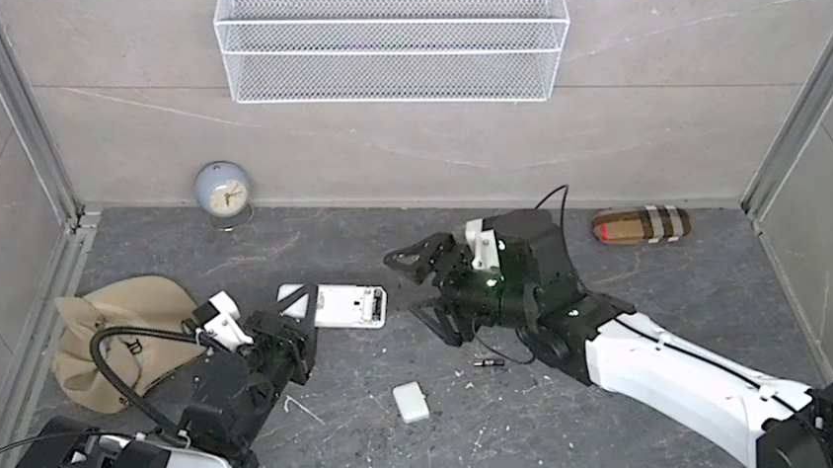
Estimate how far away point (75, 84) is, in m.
1.083
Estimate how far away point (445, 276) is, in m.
0.762
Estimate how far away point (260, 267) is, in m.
1.149
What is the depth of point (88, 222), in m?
1.241
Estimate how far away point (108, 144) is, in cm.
116.4
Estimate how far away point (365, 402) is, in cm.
99.2
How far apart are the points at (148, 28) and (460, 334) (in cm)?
61.5
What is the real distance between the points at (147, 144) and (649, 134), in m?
0.810
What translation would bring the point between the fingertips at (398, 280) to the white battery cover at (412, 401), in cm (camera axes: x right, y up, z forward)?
2.2, -16.8, 12.8
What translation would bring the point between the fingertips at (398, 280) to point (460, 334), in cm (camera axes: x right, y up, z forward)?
6.9, -5.9, -5.1
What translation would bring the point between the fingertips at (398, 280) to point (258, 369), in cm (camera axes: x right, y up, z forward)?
-15.5, -9.6, -7.7
